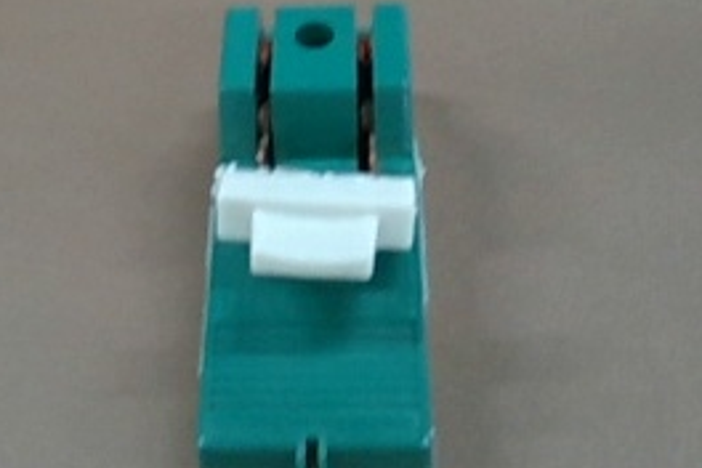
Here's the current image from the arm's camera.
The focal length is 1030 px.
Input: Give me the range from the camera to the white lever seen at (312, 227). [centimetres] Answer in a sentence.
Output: The z-distance from the camera to the white lever seen at (312, 227) is 19.0cm.
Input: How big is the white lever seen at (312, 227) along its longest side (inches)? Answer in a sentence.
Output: The actual length of the white lever seen at (312, 227) is close to 1.5in.
